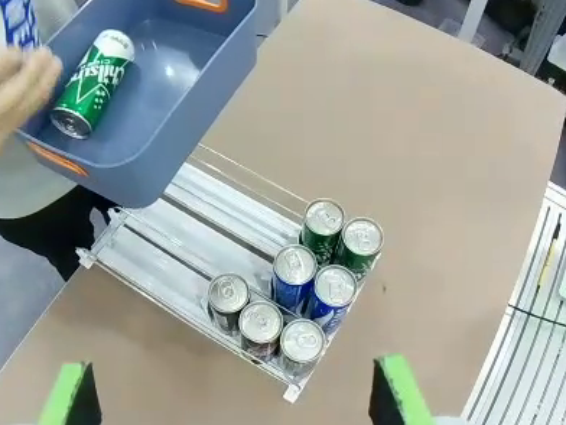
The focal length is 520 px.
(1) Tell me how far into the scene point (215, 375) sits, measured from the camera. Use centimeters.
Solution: Around 68.7 cm.
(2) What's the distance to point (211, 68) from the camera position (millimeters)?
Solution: I'd say 515 mm.
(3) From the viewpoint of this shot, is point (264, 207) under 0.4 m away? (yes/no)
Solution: no
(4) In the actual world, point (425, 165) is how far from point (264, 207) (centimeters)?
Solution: They're about 28.4 cm apart.
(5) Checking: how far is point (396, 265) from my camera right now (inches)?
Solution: 30.5 in.
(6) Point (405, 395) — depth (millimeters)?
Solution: I'd estimate 128 mm.
